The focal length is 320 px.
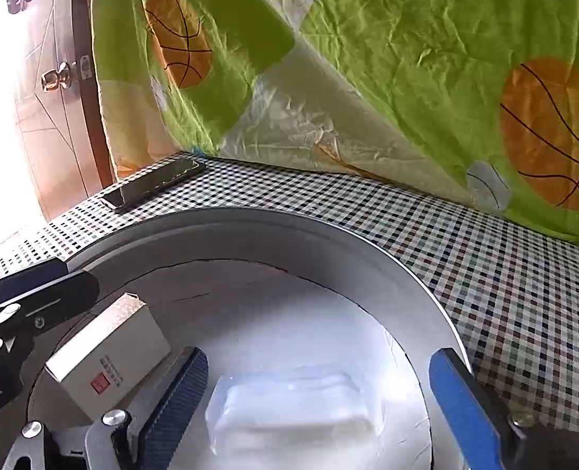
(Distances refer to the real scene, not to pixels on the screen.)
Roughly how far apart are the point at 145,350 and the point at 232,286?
92mm

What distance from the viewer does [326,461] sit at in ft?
0.455

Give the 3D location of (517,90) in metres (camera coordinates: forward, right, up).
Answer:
(0.237, 0.218, 0.150)

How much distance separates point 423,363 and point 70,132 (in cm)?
84.3

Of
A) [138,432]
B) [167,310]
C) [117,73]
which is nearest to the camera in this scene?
[138,432]

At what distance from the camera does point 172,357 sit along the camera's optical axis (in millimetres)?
200

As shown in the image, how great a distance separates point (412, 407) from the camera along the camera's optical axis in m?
0.158

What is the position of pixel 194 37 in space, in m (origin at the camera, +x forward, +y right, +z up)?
(0.394, -0.143, 0.290)

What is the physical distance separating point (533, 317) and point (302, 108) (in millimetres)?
354

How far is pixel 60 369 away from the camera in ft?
0.465

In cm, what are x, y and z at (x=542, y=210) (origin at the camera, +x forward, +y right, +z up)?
(28.9, 28.9, 3.6)

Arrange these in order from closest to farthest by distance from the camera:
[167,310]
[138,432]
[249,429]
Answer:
1. [138,432]
2. [249,429]
3. [167,310]

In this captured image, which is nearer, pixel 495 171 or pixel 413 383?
pixel 413 383

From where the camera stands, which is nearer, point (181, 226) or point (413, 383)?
point (413, 383)

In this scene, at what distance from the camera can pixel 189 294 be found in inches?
9.83

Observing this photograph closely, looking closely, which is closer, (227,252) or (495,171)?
(227,252)

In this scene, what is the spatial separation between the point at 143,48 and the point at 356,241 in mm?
503

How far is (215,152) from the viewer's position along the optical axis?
48.6 centimetres

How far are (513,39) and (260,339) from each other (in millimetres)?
349

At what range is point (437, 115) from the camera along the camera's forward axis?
30.7 cm

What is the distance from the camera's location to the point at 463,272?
0.264m

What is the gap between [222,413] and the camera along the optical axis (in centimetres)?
16.5

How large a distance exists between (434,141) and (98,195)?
482 mm
